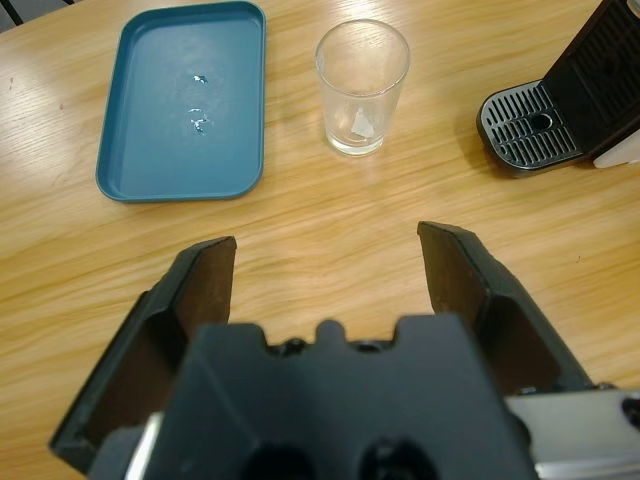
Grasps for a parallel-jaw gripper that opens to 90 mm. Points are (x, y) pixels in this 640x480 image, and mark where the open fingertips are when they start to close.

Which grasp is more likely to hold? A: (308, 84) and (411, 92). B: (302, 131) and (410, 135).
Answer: A

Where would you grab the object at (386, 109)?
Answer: [[308, 72], [413, 76]]

